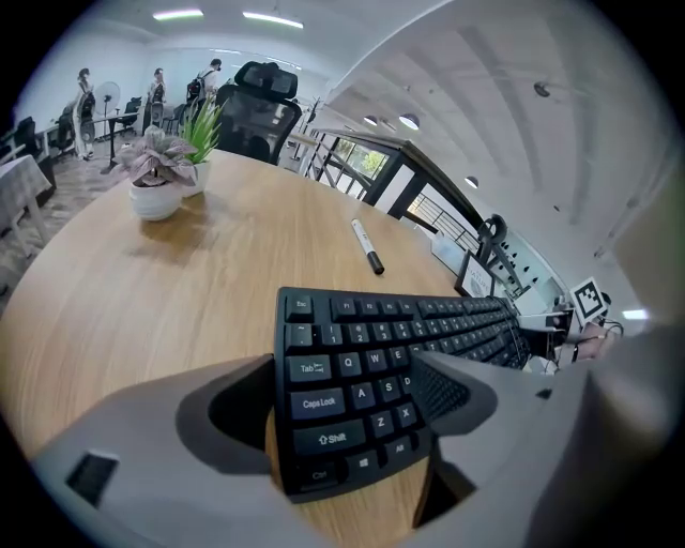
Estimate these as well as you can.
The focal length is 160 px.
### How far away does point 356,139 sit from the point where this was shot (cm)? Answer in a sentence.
Relative to the camera, point 356,139 sits at a depth of 85.7 cm.

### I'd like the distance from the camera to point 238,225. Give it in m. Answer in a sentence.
The distance from the camera to point 238,225 is 0.171 m.

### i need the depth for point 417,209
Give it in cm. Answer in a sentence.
The distance between the lens and point 417,209 is 623.0 cm.

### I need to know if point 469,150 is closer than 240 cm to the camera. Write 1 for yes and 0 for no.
0

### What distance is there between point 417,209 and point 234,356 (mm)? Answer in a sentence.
Measured point to point, point 417,209 and point 234,356 are 7524 mm apart.

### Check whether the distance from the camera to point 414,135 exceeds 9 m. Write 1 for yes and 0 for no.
0

